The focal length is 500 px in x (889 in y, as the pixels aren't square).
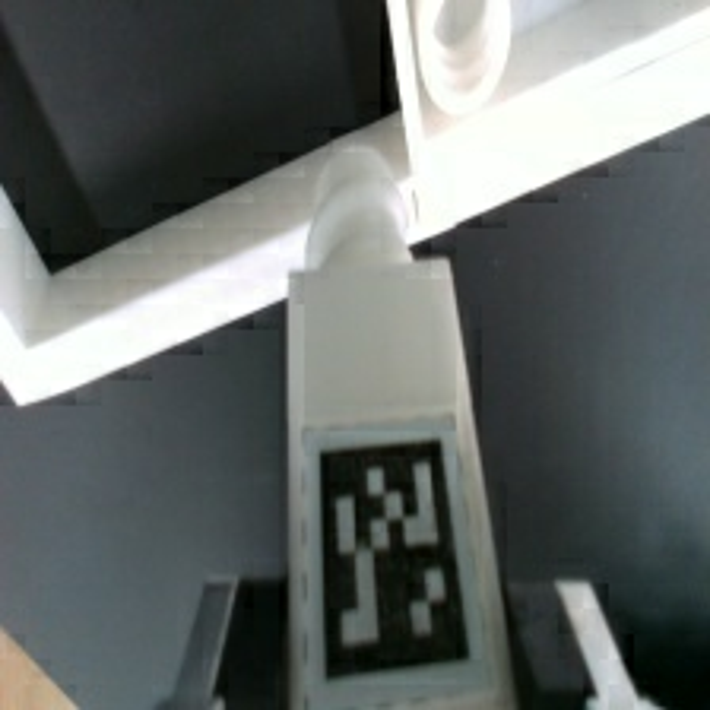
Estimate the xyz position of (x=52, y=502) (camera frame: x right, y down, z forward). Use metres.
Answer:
(-0.208, 0.058, 0.340)

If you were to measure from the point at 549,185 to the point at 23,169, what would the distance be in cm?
25.2

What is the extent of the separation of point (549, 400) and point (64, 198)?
280 millimetres

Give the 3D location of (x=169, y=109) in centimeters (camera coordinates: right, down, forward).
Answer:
(-8.5, -6.0, 22.4)

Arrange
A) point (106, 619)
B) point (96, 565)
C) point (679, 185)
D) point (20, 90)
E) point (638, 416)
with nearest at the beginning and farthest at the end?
point (20, 90) < point (679, 185) < point (638, 416) < point (96, 565) < point (106, 619)

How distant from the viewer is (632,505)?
1.224 ft

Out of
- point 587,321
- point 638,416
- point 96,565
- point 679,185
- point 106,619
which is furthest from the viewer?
point 106,619

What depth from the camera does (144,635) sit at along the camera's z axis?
1.381 ft

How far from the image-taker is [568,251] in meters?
0.269

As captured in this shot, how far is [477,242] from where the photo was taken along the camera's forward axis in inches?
10.35

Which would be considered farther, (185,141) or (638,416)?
(638,416)

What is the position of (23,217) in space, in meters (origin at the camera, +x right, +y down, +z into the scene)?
(-0.164, -0.036, 0.244)

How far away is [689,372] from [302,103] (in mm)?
258

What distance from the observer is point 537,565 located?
0.402m

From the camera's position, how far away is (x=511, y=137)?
20.3 centimetres

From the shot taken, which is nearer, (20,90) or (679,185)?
(20,90)

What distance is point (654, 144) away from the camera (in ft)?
0.797

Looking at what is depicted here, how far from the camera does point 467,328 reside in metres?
0.289

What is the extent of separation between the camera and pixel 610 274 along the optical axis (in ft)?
0.908

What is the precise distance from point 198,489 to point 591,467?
0.891ft

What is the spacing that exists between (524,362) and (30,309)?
0.267 meters

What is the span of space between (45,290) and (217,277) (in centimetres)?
10.0

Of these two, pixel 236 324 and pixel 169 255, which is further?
pixel 236 324
